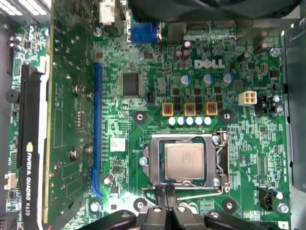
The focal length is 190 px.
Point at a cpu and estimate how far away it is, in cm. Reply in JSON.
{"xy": [184, 161], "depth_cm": 15.6}
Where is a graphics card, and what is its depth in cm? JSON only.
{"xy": [31, 143], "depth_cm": 9.7}
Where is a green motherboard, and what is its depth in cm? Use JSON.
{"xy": [158, 100], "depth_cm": 16.6}
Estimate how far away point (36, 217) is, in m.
0.094
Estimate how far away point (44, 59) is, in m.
0.158
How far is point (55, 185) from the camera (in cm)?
10.0
